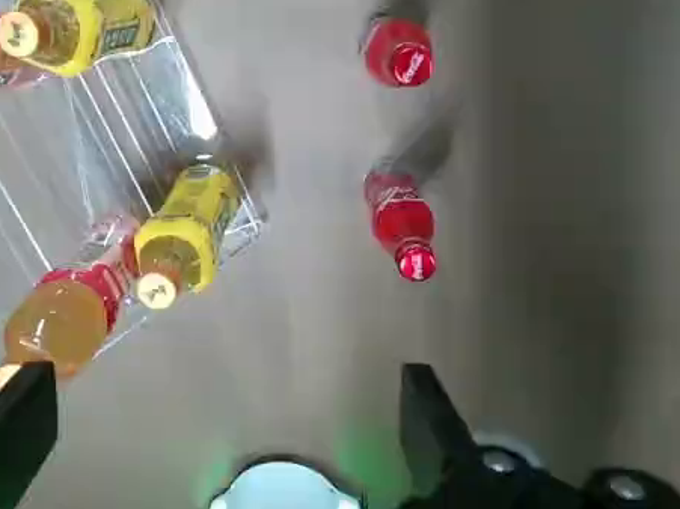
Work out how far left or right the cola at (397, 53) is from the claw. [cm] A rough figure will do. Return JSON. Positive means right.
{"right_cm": 9}
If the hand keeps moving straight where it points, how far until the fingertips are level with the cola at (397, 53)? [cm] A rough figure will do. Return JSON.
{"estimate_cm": 25}
